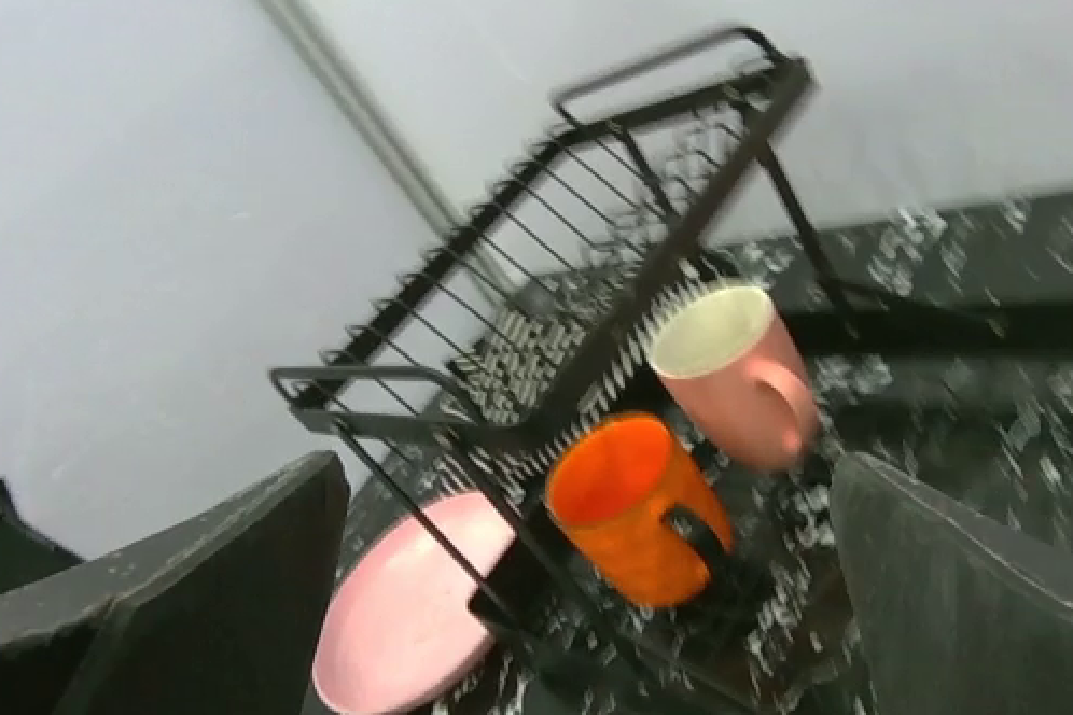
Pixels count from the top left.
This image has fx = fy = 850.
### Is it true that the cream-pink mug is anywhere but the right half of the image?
no

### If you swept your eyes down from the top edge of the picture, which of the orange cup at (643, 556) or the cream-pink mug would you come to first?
the cream-pink mug

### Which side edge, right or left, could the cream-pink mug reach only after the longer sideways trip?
left

